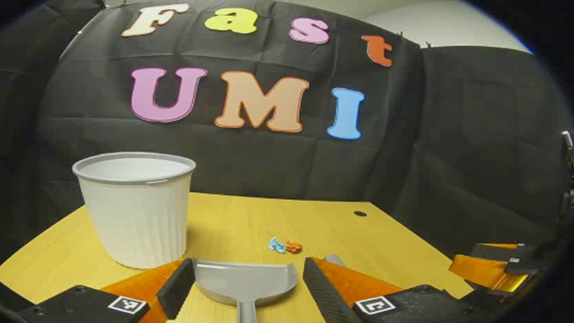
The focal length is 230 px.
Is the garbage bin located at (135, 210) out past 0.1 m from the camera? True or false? True.
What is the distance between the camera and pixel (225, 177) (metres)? The depth of pixel (225, 177) is 0.665 m.
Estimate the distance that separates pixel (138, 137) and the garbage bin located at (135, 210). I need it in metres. Straight-line distance, pixel (138, 137) to the garbage bin located at (135, 210): 0.498 m.
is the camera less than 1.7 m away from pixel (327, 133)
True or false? True.
